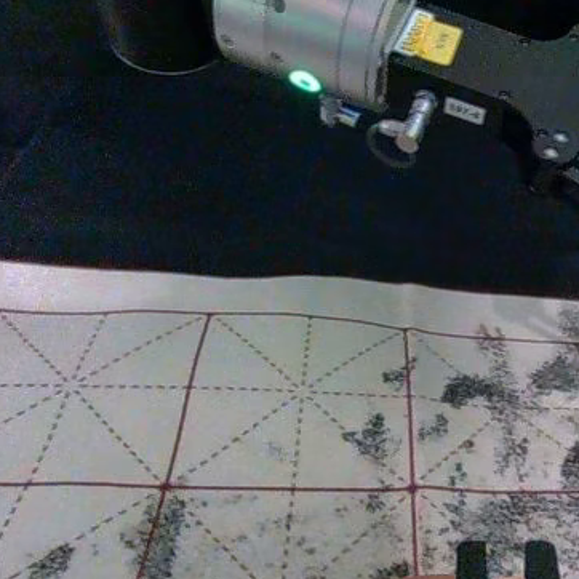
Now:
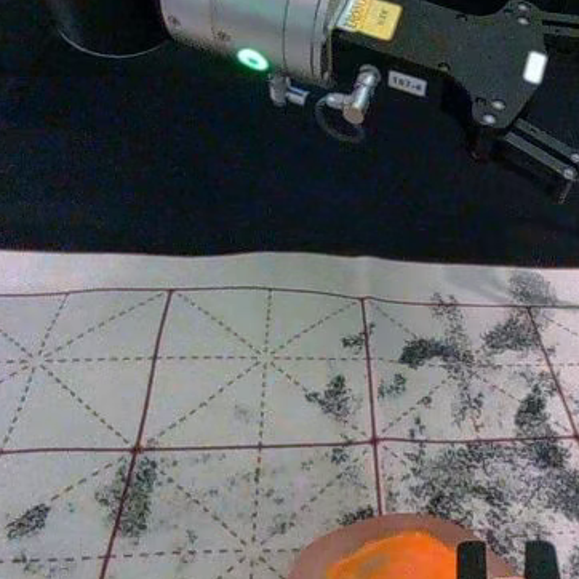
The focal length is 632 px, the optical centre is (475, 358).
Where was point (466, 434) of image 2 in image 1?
[509, 484]
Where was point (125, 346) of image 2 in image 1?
[160, 373]
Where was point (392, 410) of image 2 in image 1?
[432, 454]
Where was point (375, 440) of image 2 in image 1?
[413, 487]
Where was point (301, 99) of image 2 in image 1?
[352, 121]
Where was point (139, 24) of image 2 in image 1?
[190, 41]
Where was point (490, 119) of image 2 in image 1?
[552, 153]
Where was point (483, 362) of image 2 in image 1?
[529, 403]
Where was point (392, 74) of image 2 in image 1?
[449, 100]
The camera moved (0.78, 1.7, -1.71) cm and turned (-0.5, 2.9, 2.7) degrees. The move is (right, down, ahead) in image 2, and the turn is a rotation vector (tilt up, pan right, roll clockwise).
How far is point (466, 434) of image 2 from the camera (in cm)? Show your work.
In image 1: (509, 484)
Lens distortion: small
With the camera's turn undone = (509, 484) rotated by (0.5, -2.9, -2.7) degrees = (483, 477)
Parallax in y = 477 - 434 = 43 px
Pixels from centre = 477 - 358 = 119 px
Depth = (focal length × move down - pixels from centre × move ahead) / parallax = (632 × 1.7 - 119 × (-1.71)) / 43 = (1074.4 - (-203.49)) / 43 = 1277.89 / 43 = 29.7 cm
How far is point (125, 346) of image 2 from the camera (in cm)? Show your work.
In image 1: (160, 373)
Lens distortion: small
With the camera's turn undone = (160, 373) rotated by (0.5, -2.9, -2.7) degrees = (120, 384)
Parallax in y = 384 - 346 = 38 px
Pixels from centre = 384 - 358 = 26 px
Depth = (focal length × move down - pixels from centre × move ahead) / parallax = (632 × 1.7 - 26 × (-1.71)) / 38 = (1074.4 - (-44.46)) / 38 = 1118.86 / 38 = 29.4 cm
